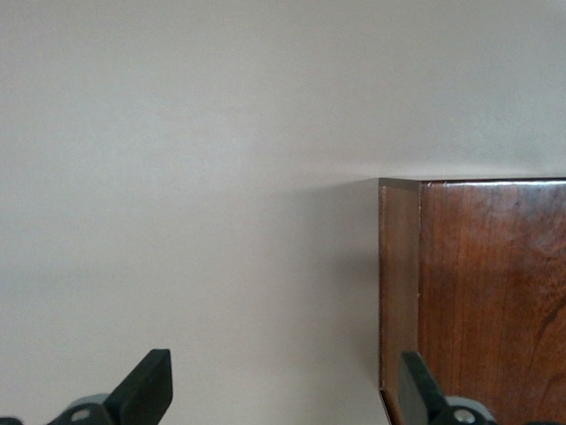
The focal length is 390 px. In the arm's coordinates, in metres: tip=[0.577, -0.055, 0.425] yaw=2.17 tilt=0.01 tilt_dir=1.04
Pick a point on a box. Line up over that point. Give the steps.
Box: pixel (505, 301)
Where the gripper would land: (301, 238)
Offset right in the image ≈ 0.212 m
Offset up in the image ≈ -0.041 m
Image right, in the arm's axes = (cos(yaw), sin(yaw)) = (cos(2.17), sin(2.17)) = (-0.564, 0.826)
Image up, in the arm's axes = (-sin(yaw), cos(yaw)) = (-0.826, -0.564)
Move = offset right * image right + offset up * image up = 0.212 * (-0.564, 0.826) + (-0.041) * (-0.826, -0.564) = (-0.086, 0.198) m
New position = tip + move = (0.577, -0.055) + (-0.086, 0.198) = (0.491, 0.143) m
Length of the move = sqrt((-0.086)^2 + 0.198^2) = 0.216 m
Lined up already (within 0.02 m)? 0.216 >= 0.02, so no
